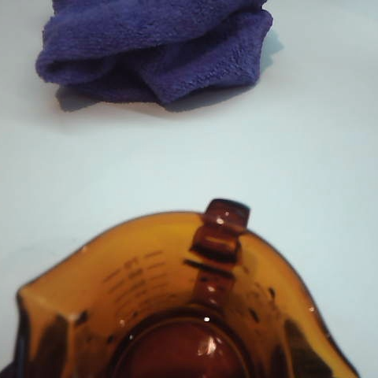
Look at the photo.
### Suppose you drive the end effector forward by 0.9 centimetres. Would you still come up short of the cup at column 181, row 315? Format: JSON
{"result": true}

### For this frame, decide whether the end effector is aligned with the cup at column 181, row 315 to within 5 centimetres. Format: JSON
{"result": true}

